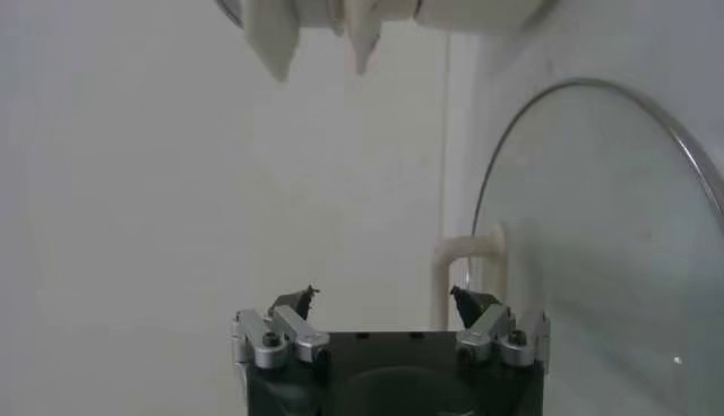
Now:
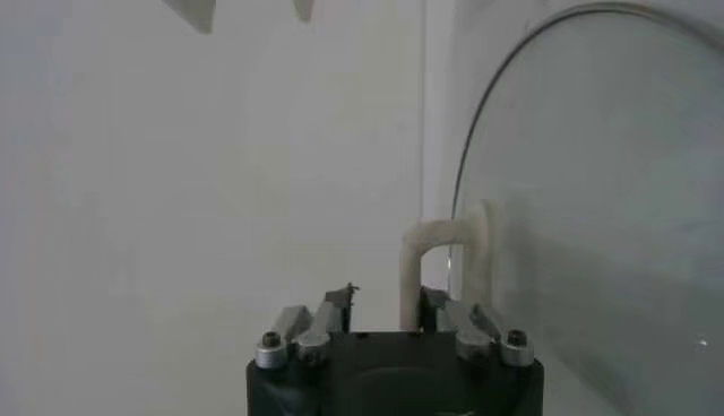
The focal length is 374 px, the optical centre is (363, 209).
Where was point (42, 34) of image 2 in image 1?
[119, 69]
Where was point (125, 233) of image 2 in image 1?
[171, 243]
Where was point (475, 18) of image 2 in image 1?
[495, 73]
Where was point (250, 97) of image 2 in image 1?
[291, 128]
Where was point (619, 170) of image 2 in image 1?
[604, 200]
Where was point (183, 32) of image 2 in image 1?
[237, 70]
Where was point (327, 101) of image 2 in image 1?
[359, 134]
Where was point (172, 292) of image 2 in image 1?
[209, 299]
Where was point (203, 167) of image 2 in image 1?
[245, 188]
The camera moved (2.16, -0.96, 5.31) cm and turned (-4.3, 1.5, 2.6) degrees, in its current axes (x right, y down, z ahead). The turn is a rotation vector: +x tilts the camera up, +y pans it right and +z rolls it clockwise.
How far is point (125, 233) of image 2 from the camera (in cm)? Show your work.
In image 1: (171, 243)
Lens distortion: small
With the camera's turn undone = (171, 243) rotated by (4.3, -1.5, -2.6) degrees = (161, 224)
Disparity in x = 161 - 125 = 36 px
Pixels from centre = 161 - 363 = -202 px
Depth = (focal length · move right - pixels from centre · move ahead) / disparity = (374 · 2.16 - (-202) · 5.31) / 36 = (807.84 - (-1072.62)) / 36 = 1880.46 / 36 = 52.2 cm
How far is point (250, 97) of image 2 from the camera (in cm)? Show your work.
In image 1: (291, 128)
Lens distortion: small
With the camera's turn undone = (291, 128) rotated by (4.3, -1.5, -2.6) degrees = (275, 101)
Disparity in x = 275 - 250 = 25 px
Pixels from centre = 275 - 363 = -88 px
Depth = (focal length · move right - pixels from centre · move ahead) / disparity = (374 · 2.16 - (-88) · 5.31) / 25 = (807.84 - (-467.28)) / 25 = 1275.12 / 25 = 51.0 cm
